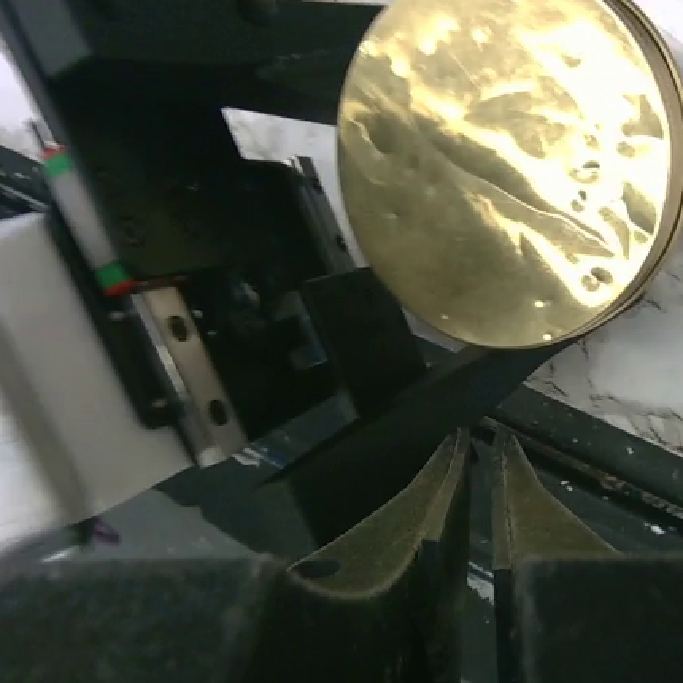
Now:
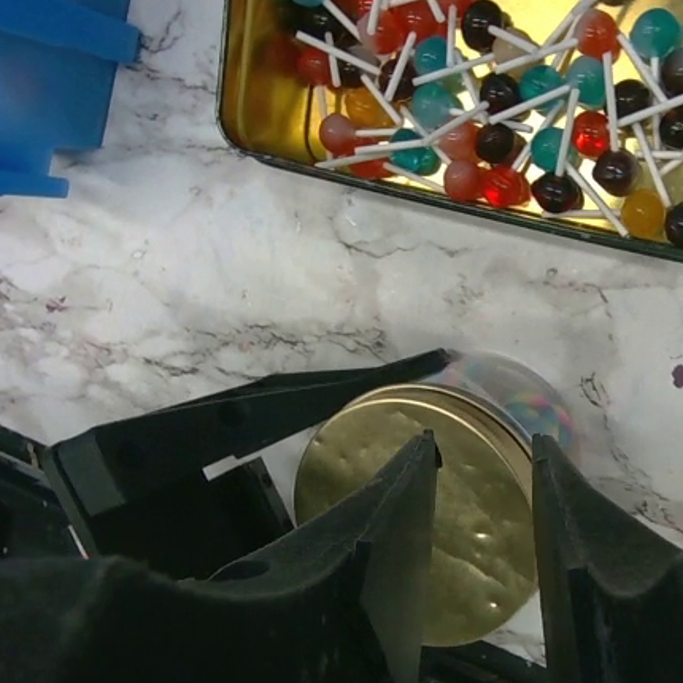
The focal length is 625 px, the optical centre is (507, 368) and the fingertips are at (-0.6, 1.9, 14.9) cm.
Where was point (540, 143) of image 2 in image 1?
out of view
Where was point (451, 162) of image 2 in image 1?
out of view
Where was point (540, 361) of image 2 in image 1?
[678, 5]
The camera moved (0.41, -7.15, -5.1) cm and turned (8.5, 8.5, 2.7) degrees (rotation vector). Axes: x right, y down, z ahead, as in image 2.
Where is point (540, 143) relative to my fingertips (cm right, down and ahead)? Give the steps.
In image 1: out of view, so can't triangulate
Depth by eye ~ 20.4 cm
Right of the camera = (x - centre x) * depth / focal length = (540 - 507) * 20.4 / 625 = 1.1 cm
Down from the camera = (y - centre y) * depth / focal length = (143 - 368) * 20.4 / 625 = -7.3 cm
From the fingertips = (right, down, depth) - fingertips = (1.1, -7.3, 20.4) - (-0.6, 1.9, 14.9) = (1.7, -9.2, 5.5) cm
Between the fingers? no
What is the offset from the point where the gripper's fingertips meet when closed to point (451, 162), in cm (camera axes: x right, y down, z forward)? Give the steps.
In image 1: out of view, so can't triangulate
Depth by eye ~ 21.4 cm
Right of the camera = (x - centre x) * depth / focal length = (451 - 507) * 21.4 / 625 = -1.9 cm
Down from the camera = (y - centre y) * depth / focal length = (162 - 368) * 21.4 / 625 = -7.1 cm
From the fingertips = (right, down, depth) - fingertips = (-1.9, -7.1, 21.4) - (-0.6, 1.9, 14.9) = (-1.3, -9.0, 6.5) cm
Between the fingers? no
